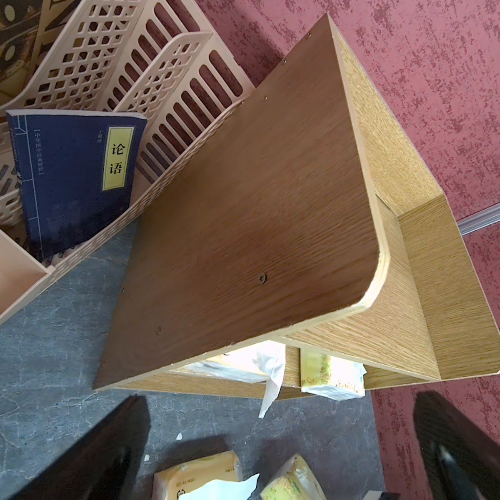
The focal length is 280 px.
**Is the yellow label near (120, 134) beyond where the jaws end up after a 48 centimetres advance along their pointing direction? Return JSON.**
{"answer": false}

**In the wrist cam, what up/down offset separates the end effector's pointing axis from the yellow label, in cm? Return JSON. Use signs: + is up.**
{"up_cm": 4.9}

**what sideways move puts the gripper in line with the dark blue book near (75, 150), in cm? Return JSON. Positive means right.**
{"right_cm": -23.1}

**Distance from the jaw tips to the pale yellow-green tissue box near (331, 376) along the approach axis, in cm? Return JSON.**
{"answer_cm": 18.9}

